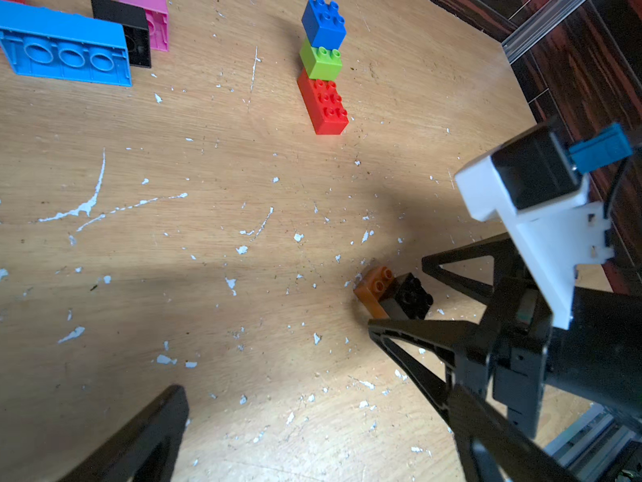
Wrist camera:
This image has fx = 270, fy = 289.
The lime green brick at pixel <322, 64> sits 27.3 centimetres from the gripper's fingertips.
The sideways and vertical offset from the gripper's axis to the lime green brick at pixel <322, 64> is 1.1 centimetres right and 11.5 centimetres up.
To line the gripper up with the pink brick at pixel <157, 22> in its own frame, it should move 12.1 centimetres left and 13.7 centimetres up.
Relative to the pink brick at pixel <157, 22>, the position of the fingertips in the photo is lower.
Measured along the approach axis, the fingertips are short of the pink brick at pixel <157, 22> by 19.8 centimetres.
